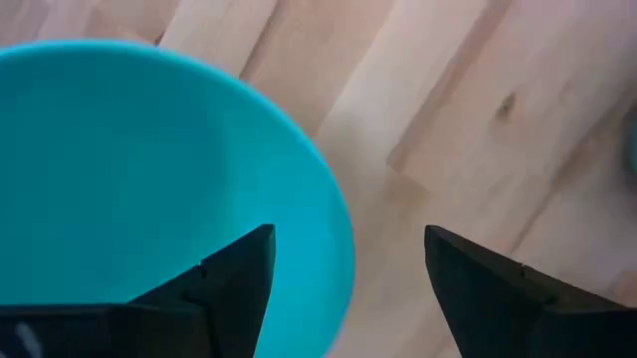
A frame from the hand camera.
Depth estimate for the teal bowl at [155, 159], please. Roughly is fine. Reply in plain English.
The camera is 147mm from the teal bowl.

left or right to line up w/ the teal bowl? Reply in plain English.
The teal bowl? left.

How much up-down offset separates the teal bowl from the TCP's approach line in the tool frame? Roughly is fine. Reply in plain English.
Target offset 15mm up.

